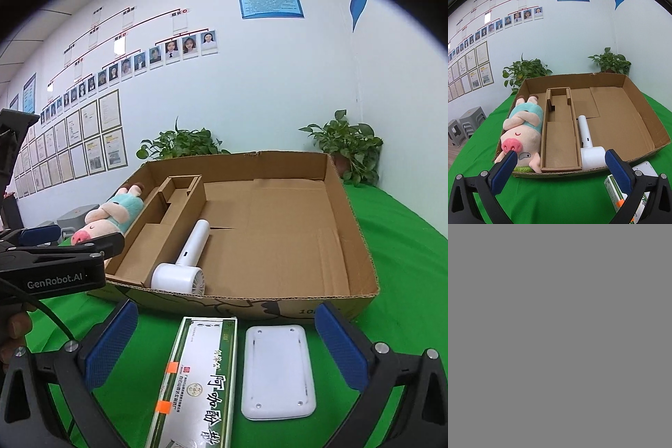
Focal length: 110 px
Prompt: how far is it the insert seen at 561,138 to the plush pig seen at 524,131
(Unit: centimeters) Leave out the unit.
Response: 9.1

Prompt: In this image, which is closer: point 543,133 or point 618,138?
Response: point 543,133

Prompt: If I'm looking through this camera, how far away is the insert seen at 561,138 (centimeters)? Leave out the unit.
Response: 25.6

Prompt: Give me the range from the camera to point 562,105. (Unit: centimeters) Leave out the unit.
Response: 35.4

